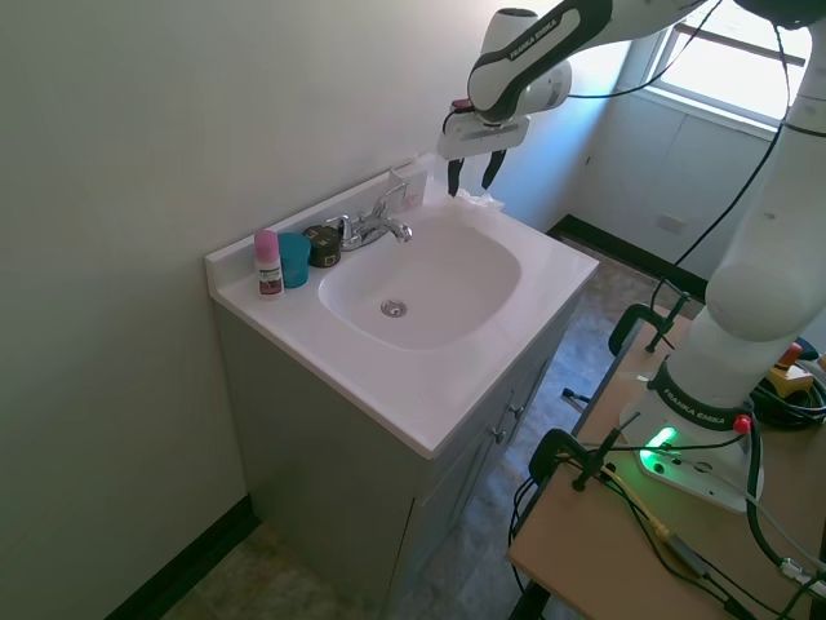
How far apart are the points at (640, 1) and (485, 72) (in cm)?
22.4
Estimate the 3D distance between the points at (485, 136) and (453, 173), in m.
0.10
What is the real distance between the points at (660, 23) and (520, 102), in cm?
20.9
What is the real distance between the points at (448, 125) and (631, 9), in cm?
36.4
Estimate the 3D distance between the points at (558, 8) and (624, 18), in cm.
8.4
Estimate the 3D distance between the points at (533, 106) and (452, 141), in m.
0.17
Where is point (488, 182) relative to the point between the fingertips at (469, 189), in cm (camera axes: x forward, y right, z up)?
0.2, 4.2, 1.4
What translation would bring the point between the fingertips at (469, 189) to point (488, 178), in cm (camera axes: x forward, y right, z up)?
-0.3, 4.1, 2.1
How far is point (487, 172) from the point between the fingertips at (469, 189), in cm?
5.1
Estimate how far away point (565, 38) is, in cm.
65.5
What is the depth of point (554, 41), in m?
0.67
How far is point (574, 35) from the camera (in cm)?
64.7
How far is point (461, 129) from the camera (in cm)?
91.9
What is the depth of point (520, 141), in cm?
102.7
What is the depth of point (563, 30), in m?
0.66
